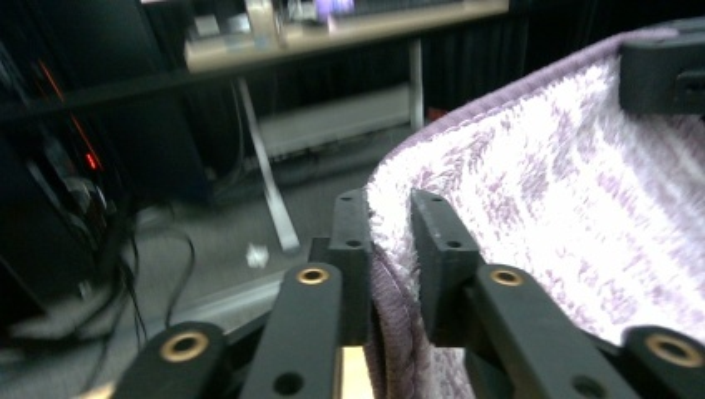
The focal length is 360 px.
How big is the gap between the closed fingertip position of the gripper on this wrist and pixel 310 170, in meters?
1.816

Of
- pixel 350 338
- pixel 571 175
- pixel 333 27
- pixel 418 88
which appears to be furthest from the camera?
pixel 418 88

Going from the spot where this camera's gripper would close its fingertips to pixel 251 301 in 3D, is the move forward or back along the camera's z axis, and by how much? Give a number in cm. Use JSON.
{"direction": "forward", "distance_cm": 109.7}

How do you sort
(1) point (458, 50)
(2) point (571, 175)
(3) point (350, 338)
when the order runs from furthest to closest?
(1) point (458, 50), (2) point (571, 175), (3) point (350, 338)

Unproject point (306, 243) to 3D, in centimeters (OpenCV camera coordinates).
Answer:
(-17.5, 17.7, 142.6)

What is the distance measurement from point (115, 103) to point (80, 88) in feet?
3.374

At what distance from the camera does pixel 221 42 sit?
1081 millimetres

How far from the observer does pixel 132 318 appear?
1219mm

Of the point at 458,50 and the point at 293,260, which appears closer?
the point at 293,260

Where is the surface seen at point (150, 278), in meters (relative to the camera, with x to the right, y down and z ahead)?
(-0.764, 0.303, 1.363)

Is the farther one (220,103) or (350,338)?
(220,103)

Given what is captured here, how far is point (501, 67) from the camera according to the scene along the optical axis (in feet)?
7.790

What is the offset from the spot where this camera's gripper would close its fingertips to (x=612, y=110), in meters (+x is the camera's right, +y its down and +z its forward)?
(0.081, -0.038, 0.013)

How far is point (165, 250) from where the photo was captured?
4.906 feet

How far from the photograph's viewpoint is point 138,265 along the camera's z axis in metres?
1.438

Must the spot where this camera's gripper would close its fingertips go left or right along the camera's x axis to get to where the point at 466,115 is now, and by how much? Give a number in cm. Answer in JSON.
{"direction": "right", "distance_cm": 2.4}

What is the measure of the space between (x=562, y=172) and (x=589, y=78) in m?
0.047

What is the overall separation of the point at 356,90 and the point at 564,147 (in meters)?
1.941

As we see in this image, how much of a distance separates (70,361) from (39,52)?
1.194m

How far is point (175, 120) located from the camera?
1.280 metres

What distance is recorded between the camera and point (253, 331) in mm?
64

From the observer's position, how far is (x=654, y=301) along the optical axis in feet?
0.300

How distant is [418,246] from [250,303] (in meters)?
1.221

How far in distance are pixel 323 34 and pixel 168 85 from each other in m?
0.480

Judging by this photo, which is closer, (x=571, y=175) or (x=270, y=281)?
(x=571, y=175)

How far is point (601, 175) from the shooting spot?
10.3 centimetres

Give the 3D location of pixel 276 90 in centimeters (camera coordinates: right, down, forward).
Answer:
(-35.1, -51.3, 170.2)
